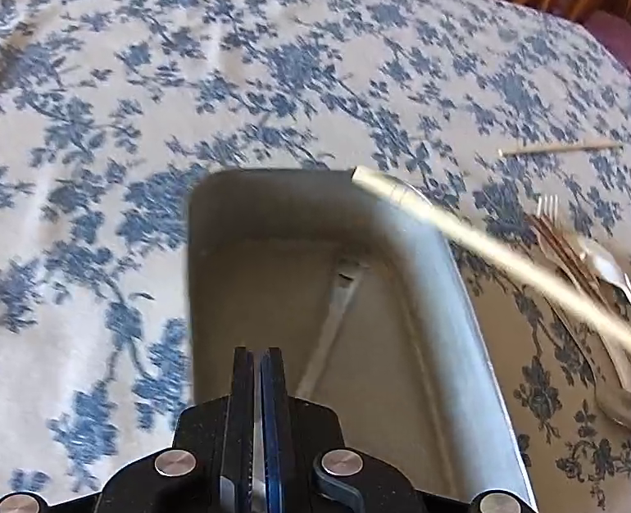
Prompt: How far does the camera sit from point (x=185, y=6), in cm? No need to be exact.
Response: That's 45 centimeters.

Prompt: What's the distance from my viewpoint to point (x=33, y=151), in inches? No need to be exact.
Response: Somewhere near 11 inches.

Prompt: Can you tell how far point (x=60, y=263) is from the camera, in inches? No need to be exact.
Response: It's roughly 10 inches from the lens.

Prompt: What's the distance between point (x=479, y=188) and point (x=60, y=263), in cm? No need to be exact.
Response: Roughly 29 centimeters.

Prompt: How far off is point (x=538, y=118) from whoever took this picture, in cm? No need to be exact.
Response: Somewhere near 45 centimeters.

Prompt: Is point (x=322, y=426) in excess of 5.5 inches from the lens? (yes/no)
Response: No.

